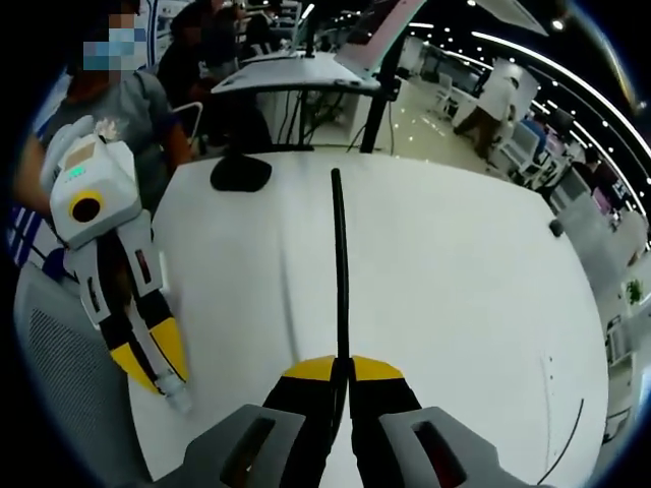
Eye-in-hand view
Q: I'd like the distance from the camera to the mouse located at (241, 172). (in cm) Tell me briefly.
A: The camera is 28.2cm from the mouse located at (241, 172).
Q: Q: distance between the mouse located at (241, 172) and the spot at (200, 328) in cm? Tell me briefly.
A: Around 22.2cm.
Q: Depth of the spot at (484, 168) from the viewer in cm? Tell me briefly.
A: The depth is 222.2cm.
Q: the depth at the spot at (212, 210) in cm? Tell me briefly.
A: Around 25.5cm.
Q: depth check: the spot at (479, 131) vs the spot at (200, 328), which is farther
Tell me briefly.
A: The spot at (479, 131).
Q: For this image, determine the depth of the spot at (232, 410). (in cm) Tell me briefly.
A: The depth is 13.9cm.
